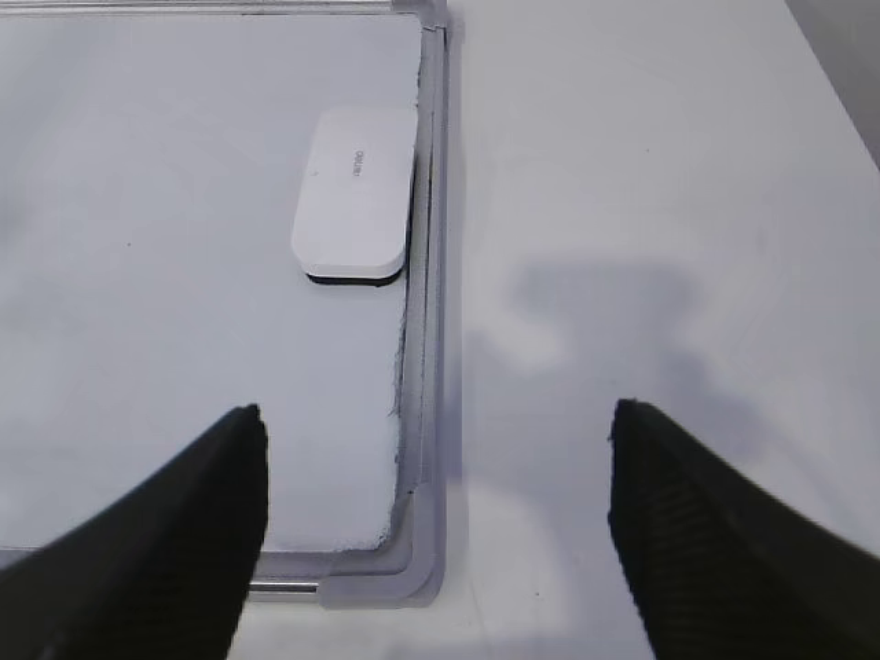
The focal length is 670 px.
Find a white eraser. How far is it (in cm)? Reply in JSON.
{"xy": [352, 209], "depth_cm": 37.3}
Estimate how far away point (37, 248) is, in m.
0.394
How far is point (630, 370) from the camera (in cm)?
35.3
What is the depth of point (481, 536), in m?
0.305
